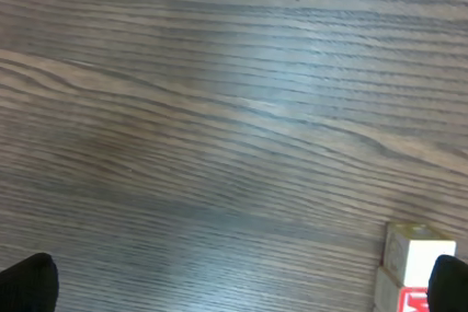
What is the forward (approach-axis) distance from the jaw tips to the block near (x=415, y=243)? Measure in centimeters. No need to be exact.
9cm
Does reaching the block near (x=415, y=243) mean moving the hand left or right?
right
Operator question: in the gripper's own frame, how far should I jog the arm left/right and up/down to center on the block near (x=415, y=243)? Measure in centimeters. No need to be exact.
right by 11cm, down by 7cm
